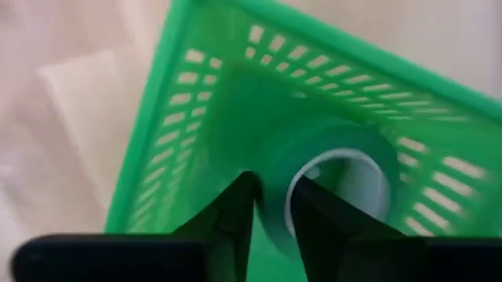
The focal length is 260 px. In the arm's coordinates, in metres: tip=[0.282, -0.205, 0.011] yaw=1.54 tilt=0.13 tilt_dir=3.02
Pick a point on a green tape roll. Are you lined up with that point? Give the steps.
Green tape roll: at (319, 140)
Where the gripper would land: (274, 184)
Gap right in the image ≈ 0.017 m
Gap up in the image ≈ 0.020 m
Image right, in the arm's axes = (cos(yaw), sin(yaw)) = (cos(1.54), sin(1.54)) = (0.031, 1.000)
Image up, in the arm's axes = (-sin(yaw), cos(yaw)) = (-1.000, 0.031)
Move = gap right · image right + gap up · image up = 0.017 · (0.031, 1.000) + 0.020 · (-1.000, 0.031) = (-0.019, 0.018) m
Goal = tip + move = (0.282, -0.205) + (-0.019, 0.018) = (0.263, -0.187) m
Length of the move = √((-0.019)² + 0.018²) = 0.026 m
Lined up (within 0.02 m)? 0.026 ≥ 0.02, so no
